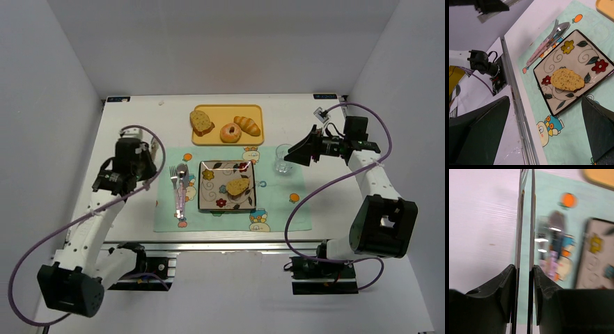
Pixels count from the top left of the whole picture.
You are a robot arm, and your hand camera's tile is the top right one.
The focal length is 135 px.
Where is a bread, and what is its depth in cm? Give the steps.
Position in the image: (567, 80)
Edge pixels: (564, 90), (571, 70)
Span in the image = √((571 - 564)² + (90 - 70)²) = 21 px
Real span ≈ 5.9 cm
Depth = focal length × real span / span in the image = 135 × 5.9 / 21 = 37.9 cm
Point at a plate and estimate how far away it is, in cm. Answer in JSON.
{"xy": [592, 58], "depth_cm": 36.9}
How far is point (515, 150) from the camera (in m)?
0.433
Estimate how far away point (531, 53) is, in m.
0.577
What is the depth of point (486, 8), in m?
0.423
